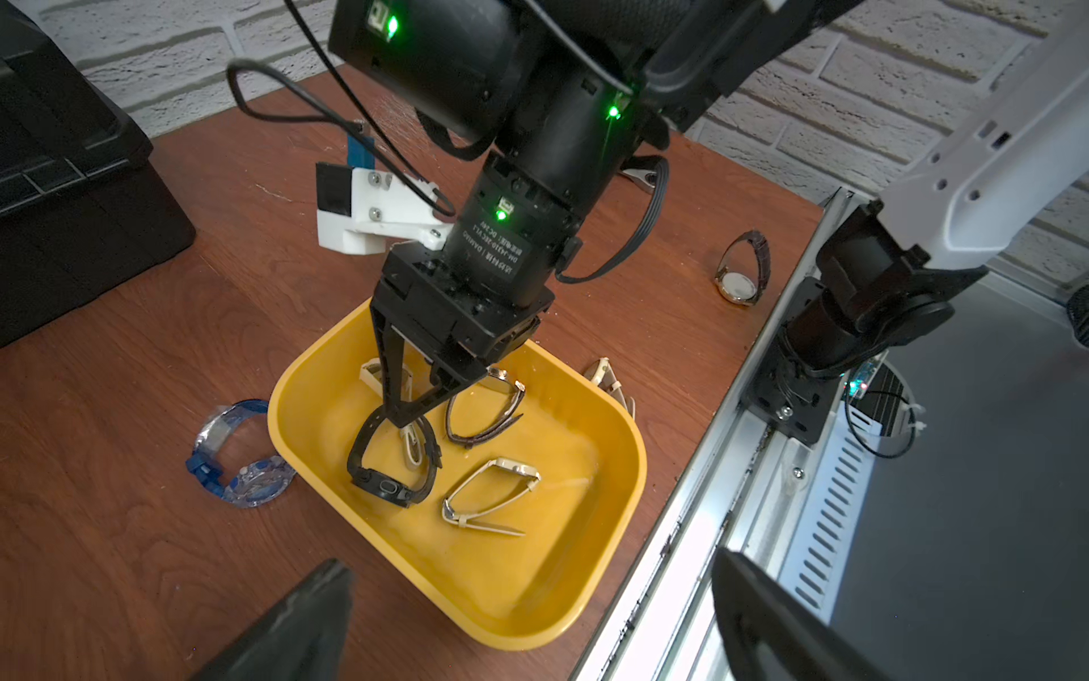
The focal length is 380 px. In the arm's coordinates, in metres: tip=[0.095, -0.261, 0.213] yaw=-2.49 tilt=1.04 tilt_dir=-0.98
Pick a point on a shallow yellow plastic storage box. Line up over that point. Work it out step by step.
Shallow yellow plastic storage box: pixel (512, 587)
Where the gripper would land: (510, 592)
Gap right in the picture ≈ 0.001 m
Gap up in the picture ≈ 0.003 m
Picture right, in the arm's axes = (cos(yaw), sin(yaw)) = (cos(-2.49), sin(-2.49)) = (-0.795, -0.606)
Picture up, in the arm's axes = (-sin(yaw), cos(yaw)) = (0.606, -0.795)
Move = gap right × picture right + gap up × picture up = 0.001 × (-0.795, -0.606) + 0.003 × (0.606, -0.795) = (0.001, -0.003) m
Goal = tip + move = (0.095, -0.261) + (0.001, -0.003) = (0.096, -0.264) m
Distance to move = √(0.001² + (-0.003)²) = 0.003 m
Lined up already (within 0.02 m)? 0.003 < 0.02, so yes
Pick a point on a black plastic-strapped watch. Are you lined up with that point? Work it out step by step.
Black plastic-strapped watch: pixel (735, 285)
Where the gripper would land: (510, 592)
Gap right in the picture ≈ 0.241 m
Gap up in the picture ≈ 0.274 m
Picture right, in the arm's axes = (cos(yaw), sin(yaw)) = (cos(-2.49), sin(-2.49)) = (-0.795, -0.606)
Picture up, in the arm's axes = (-sin(yaw), cos(yaw)) = (0.606, -0.795)
Move = gap right × picture right + gap up × picture up = 0.241 × (-0.795, -0.606) + 0.274 × (0.606, -0.795) = (-0.026, -0.364) m
Goal = tip + move = (0.095, -0.261) + (-0.026, -0.364) = (0.069, -0.625) m
Distance to move = √((-0.026)² + (-0.364)²) = 0.365 m
Lined up (within 0.02 m)? 0.365 ≥ 0.02, so no
